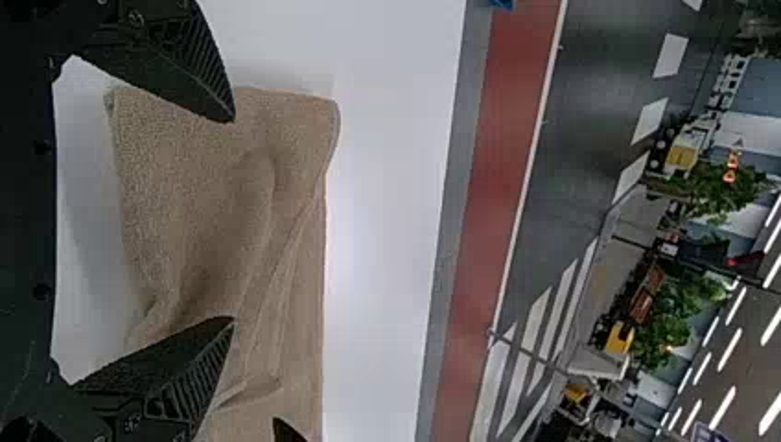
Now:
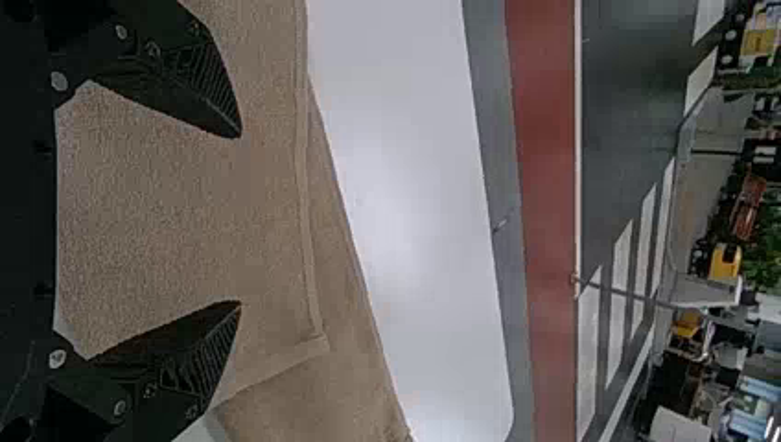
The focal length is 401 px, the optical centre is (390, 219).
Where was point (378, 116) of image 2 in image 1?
[368, 207]
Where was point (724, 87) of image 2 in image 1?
[648, 187]
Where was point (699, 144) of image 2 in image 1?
[619, 231]
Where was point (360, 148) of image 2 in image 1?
[348, 230]
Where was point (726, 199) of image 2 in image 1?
[633, 282]
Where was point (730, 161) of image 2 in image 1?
[641, 252]
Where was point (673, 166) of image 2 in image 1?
[595, 245]
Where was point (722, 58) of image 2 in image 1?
[651, 161]
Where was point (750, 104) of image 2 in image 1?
[665, 205]
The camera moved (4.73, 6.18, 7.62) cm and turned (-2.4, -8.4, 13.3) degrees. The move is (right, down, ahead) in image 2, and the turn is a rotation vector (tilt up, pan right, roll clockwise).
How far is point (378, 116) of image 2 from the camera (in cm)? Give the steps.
Match in image 1: (368, 207)
Lens distortion: small
Without the rotation = (368, 207) rotated by (2.4, 8.4, -13.3) degrees = (422, 189)
Shift in y = 189 − 116 = 73 px
Pixels from centre = 189 − 219 = -30 px
Depth = (focal length × move down − pixels from centre × move ahead) / shift = (401 × 6.18 − (-30) × 7.62) / 73 = (2478.18 − (-228.6)) / 73 = 2706.78 / 73 = 37.1 cm
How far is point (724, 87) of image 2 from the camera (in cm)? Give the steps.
Match in image 1: (648, 187)
Lens distortion: small
Without the rotation = (648, 187) rotated by (2.4, 8.4, -13.3) degrees = (724, 92)
Shift in y = 92 − 87 = 5 px, too small to triangulate
Depth ≈ 638.4 cm
